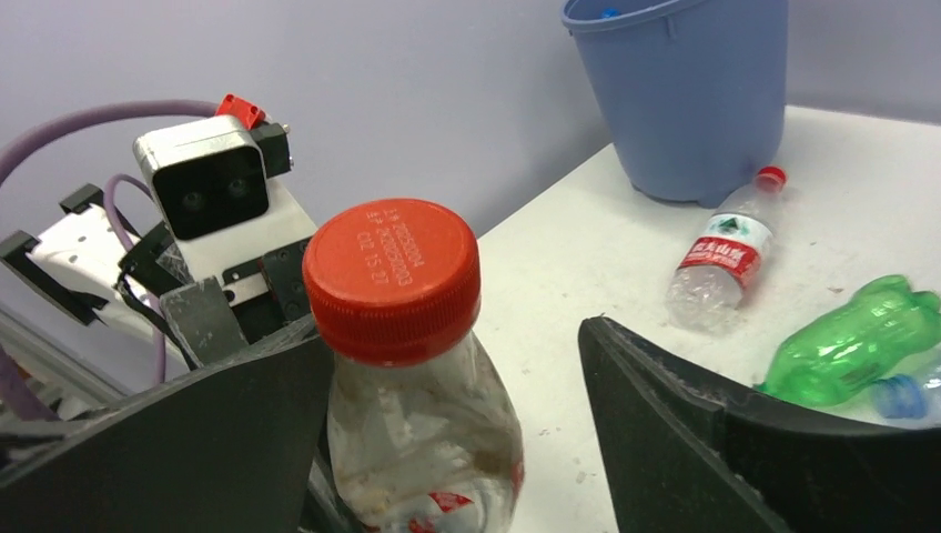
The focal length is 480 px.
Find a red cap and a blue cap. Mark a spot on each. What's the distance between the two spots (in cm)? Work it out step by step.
Red cap: at (390, 255), depth ≈ 10.4 cm
Blue cap: at (897, 391), depth ≈ 35.6 cm
Gap in the image plane ≈ 35.2 cm
Depth gap = 35.6 - 10.4 = 25.2 cm
Straight-line distance = √(gap in the image plane² + depth gap²) = √(35.2² + 25.2²) = 43.3 cm
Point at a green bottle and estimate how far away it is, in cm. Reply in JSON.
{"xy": [853, 343], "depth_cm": 37.1}
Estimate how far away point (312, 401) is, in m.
0.123
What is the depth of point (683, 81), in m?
0.502
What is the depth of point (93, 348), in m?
0.632
